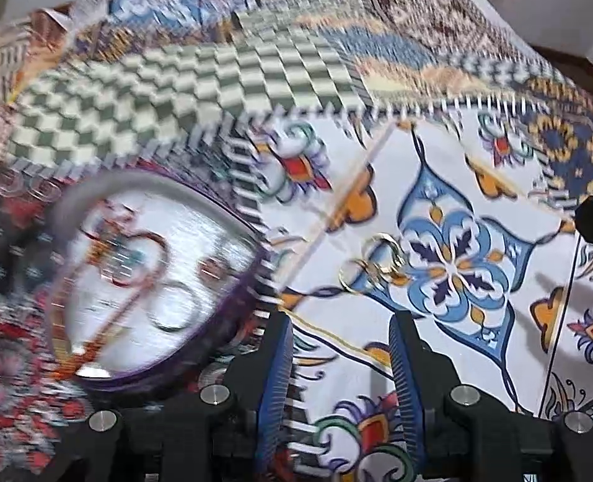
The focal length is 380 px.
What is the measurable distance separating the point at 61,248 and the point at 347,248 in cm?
13.7

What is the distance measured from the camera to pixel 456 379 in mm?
83

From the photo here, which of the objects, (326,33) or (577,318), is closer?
(577,318)

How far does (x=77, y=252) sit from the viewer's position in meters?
0.147

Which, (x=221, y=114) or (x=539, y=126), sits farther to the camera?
(x=539, y=126)

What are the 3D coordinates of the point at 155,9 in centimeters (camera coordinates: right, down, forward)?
(-19.3, -29.4, 40.4)

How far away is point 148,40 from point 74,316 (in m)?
0.387

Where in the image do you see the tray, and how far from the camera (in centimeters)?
(194, 266), 15.3 centimeters

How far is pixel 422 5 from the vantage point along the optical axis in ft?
1.710

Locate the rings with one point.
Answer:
(374, 262)

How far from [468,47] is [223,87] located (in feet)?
1.365

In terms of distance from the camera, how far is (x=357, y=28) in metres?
0.352

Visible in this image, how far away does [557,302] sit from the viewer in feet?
0.581

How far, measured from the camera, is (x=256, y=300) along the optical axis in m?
0.174

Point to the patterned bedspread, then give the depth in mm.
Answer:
[473,175], 208 mm

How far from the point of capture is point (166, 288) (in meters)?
0.148

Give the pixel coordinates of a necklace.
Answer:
[120,274]

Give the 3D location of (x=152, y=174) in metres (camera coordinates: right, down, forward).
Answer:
(-0.069, -0.031, 0.170)

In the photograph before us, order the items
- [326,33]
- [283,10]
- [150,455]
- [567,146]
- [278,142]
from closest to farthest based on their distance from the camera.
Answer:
[150,455] → [278,142] → [567,146] → [326,33] → [283,10]

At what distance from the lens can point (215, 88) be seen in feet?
0.726

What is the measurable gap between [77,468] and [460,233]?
0.203 meters
